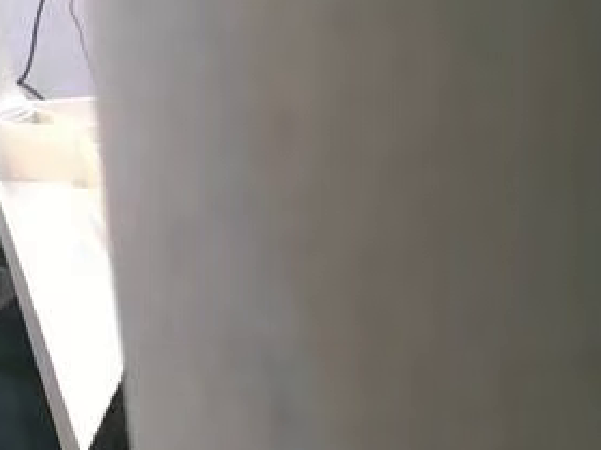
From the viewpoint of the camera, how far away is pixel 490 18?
4.2 cm

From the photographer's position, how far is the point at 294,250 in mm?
49

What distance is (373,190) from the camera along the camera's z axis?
46 millimetres

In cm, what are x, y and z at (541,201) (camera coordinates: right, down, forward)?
(1.2, -0.1, 4.3)

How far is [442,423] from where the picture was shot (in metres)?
0.048

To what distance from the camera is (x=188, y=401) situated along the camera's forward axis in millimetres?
56

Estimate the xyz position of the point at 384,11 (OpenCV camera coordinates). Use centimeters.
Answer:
(0.4, -1.0, 4.3)

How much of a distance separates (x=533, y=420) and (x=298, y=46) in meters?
0.024

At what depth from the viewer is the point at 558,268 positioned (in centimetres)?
4.4

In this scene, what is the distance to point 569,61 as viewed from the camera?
0.042 m

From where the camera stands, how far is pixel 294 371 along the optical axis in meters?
0.051

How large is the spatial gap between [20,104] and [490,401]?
0.538 metres

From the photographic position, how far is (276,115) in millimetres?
47

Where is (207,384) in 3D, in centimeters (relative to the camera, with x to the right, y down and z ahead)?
(-0.6, 1.0, 5.4)

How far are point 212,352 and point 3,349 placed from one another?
27.9cm
